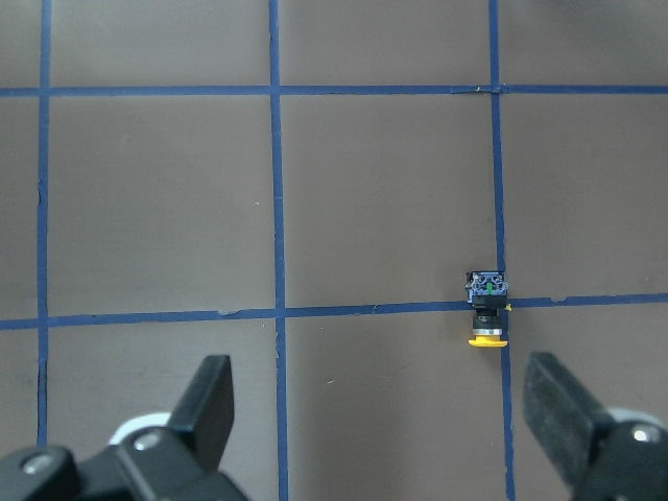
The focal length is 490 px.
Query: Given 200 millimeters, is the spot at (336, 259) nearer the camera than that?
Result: no
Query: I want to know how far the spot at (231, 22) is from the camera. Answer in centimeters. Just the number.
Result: 52.0
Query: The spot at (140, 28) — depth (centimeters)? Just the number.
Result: 51.2
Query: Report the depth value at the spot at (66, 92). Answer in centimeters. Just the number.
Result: 50.3
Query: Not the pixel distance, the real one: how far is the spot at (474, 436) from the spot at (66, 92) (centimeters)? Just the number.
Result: 55.8
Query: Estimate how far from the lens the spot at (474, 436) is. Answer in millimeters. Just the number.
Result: 516
